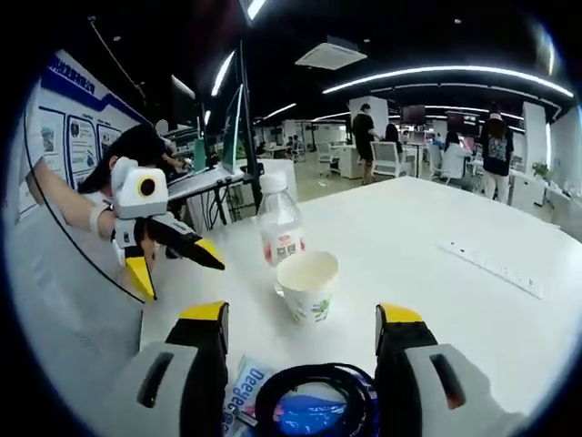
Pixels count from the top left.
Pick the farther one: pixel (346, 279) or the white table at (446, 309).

pixel (346, 279)

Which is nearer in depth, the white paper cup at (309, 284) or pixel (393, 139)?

the white paper cup at (309, 284)

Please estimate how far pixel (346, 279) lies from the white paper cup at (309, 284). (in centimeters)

13.1 cm

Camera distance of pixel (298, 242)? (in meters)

0.245 m

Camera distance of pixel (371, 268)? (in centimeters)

31.2 cm

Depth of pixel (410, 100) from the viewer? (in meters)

3.772 m

